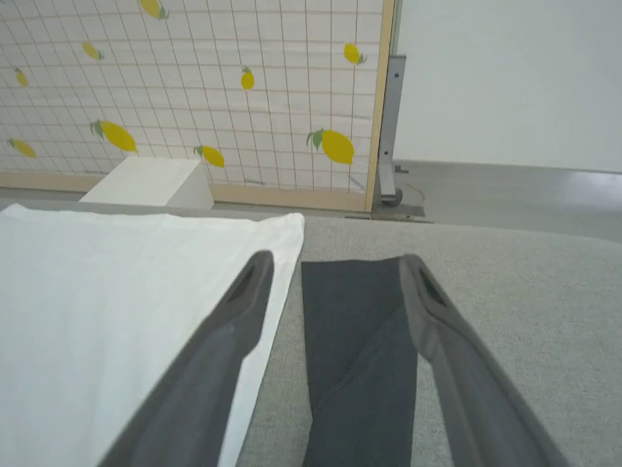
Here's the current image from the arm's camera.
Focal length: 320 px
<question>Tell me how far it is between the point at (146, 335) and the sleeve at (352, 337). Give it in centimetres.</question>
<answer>approximately 15.5 cm</answer>
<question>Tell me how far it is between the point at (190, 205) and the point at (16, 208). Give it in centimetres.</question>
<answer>approximately 47.8 cm</answer>
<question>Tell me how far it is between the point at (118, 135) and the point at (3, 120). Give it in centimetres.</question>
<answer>approximately 35.6 cm</answer>
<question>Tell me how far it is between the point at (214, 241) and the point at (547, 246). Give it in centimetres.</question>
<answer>approximately 34.5 cm</answer>
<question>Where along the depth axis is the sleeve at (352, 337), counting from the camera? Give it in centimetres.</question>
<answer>approximately 23.8 cm</answer>
